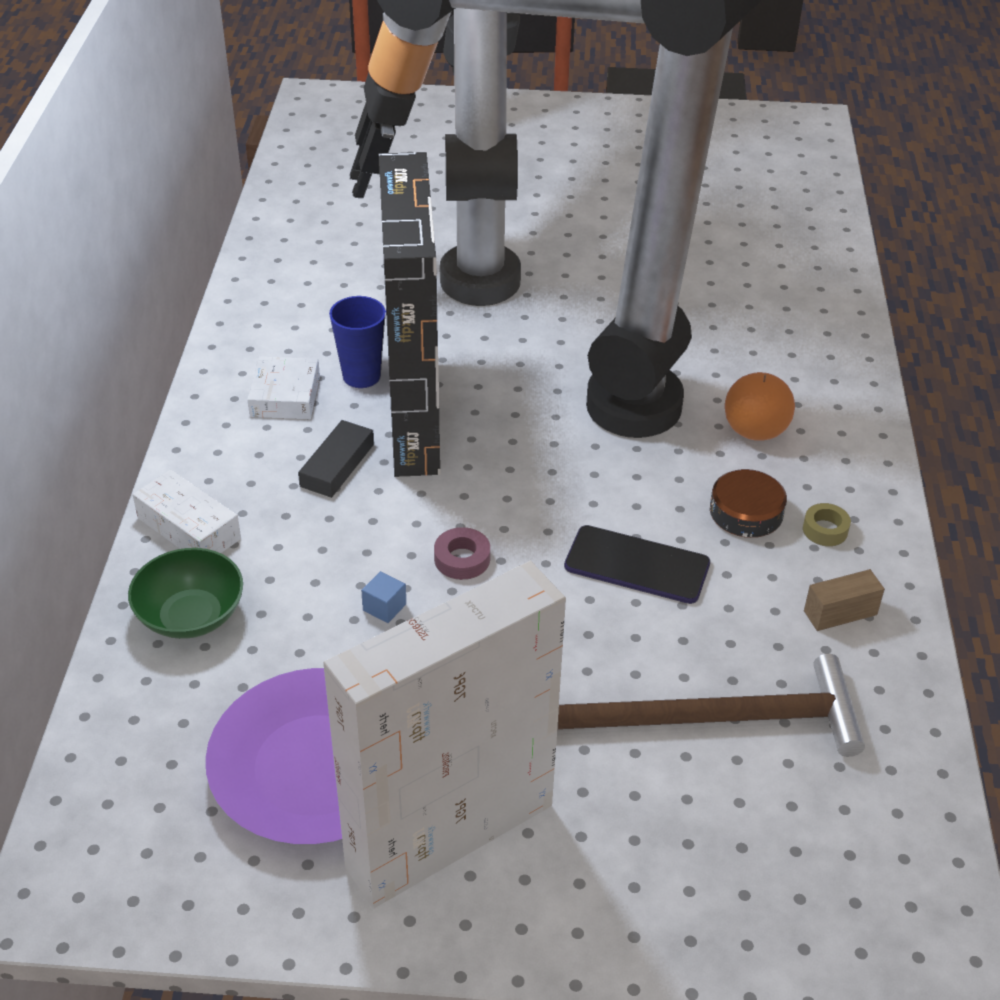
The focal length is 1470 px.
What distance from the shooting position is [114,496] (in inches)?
76.75

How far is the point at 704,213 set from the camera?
84.49 inches

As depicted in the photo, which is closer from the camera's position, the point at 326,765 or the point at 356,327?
the point at 326,765

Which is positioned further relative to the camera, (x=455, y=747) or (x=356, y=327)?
(x=356, y=327)

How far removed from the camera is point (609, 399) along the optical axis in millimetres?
1785

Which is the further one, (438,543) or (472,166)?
(472,166)

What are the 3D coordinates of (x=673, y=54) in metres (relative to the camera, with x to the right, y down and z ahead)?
(0.172, -0.442, 1.458)

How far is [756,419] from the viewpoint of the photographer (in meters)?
1.74

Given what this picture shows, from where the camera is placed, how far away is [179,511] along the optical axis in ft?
5.34

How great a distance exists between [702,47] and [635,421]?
48.8 centimetres

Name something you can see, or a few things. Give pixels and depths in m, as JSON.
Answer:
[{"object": "block", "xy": [336, 458], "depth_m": 1.717}, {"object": "box", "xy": [446, 730], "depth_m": 1.213}]

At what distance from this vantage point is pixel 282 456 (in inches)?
69.07

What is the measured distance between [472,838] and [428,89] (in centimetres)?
144.0

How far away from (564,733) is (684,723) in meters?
0.12

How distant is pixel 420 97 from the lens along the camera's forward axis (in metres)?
2.38

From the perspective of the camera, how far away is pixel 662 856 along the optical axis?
4.478ft

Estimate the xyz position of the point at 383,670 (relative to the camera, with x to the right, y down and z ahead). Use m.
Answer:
(-0.090, 0.132, 1.139)

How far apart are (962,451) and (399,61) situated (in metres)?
1.76
